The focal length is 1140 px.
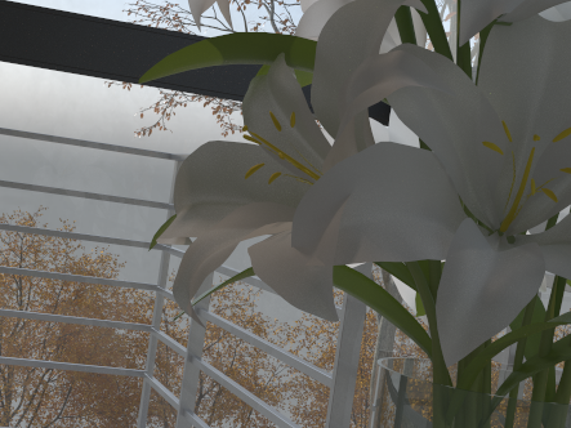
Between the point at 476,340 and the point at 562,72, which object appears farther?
the point at 562,72

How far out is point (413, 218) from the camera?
1.93 feet

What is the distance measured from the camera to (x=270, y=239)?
61cm

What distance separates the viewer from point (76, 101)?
4190 mm

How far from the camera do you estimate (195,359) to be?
7.43m

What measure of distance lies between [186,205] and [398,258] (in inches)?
7.4

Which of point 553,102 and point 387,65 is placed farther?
point 553,102

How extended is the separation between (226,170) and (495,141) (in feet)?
0.54

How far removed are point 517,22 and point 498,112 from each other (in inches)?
2.0

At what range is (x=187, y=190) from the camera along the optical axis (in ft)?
2.29

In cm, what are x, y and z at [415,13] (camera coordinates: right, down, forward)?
(9, -14, 80)

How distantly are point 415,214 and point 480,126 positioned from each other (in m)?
0.06

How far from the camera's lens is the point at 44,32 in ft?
5.75

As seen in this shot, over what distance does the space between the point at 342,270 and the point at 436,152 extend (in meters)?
0.16

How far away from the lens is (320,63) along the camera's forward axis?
0.67m

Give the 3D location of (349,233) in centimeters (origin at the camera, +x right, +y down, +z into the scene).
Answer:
(3, 1, 57)

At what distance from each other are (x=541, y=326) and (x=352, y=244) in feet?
0.41

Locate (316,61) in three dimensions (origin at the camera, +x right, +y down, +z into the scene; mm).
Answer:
(18, -89, 669)

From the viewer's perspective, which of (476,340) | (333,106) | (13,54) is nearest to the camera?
(476,340)

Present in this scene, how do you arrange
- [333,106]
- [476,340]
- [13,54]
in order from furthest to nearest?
[13,54] → [333,106] → [476,340]

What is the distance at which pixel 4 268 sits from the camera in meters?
7.63

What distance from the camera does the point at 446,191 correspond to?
24.1 inches
